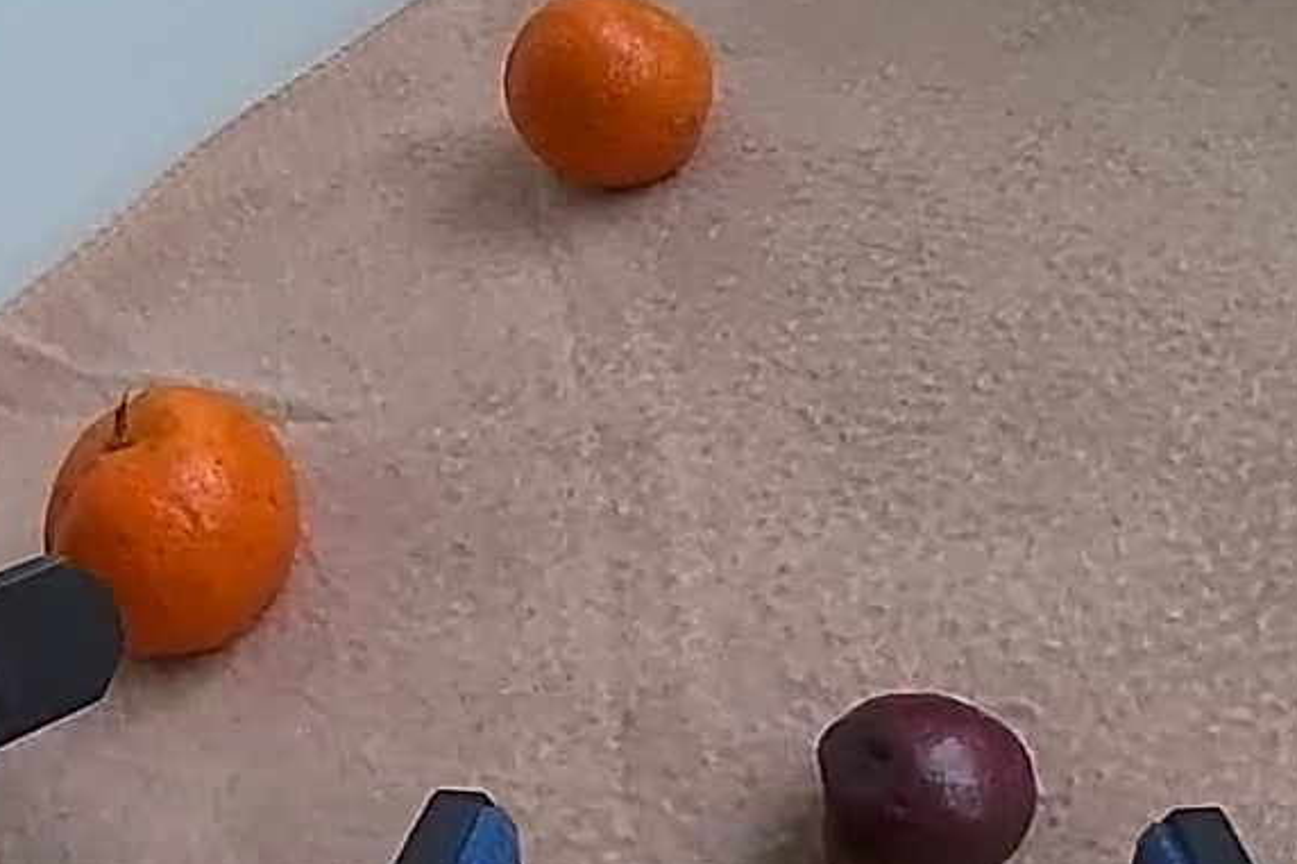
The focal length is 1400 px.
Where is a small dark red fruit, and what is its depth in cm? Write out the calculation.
Pixel: (921, 790)
Edge pixels: (824, 807), (1035, 792)
Size in the image = √((1035 - 824)² + (807 - 792)²) = 212 px
True size ≈ 2.3 cm
Distance = focal length · true size / size in the image = 1400 · 2.3 / 212 = 15.2 cm
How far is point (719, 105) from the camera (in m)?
0.256
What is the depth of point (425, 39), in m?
0.289
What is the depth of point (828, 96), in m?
0.251
